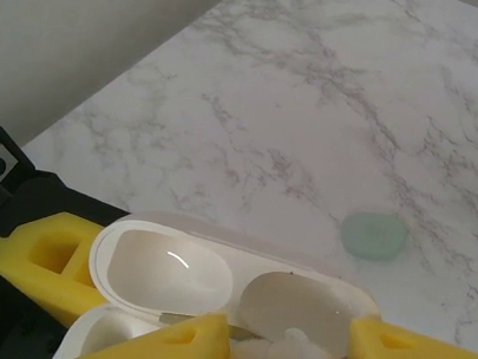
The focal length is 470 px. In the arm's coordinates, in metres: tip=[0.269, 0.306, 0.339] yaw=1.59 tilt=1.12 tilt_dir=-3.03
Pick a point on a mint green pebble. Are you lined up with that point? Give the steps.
Mint green pebble: pixel (371, 235)
Where the gripper would land if it went straight down: (287, 336)
Gap right in the picture ≈ 0.018 m
Gap up in the picture ≈ 0.190 m
Picture right, in the arm's axes = (cos(yaw), sin(yaw)) = (cos(1.59), sin(1.59)) = (-0.019, 1.000)
Picture up, in the arm's axes = (-sin(yaw), cos(yaw)) = (-1.000, -0.019)
Move = gap right × picture right + gap up × picture up = 0.018 × (-0.019, 1.000) + 0.190 × (-1.000, -0.019) = (-0.190, 0.014) m
Goal = tip + move = (0.269, 0.306) + (-0.190, 0.014) = (0.079, 0.320) m
Length of the move = √((-0.190)² + 0.014²) = 0.191 m
Lined up (within 0.02 m)? 0.191 ≥ 0.02, so no
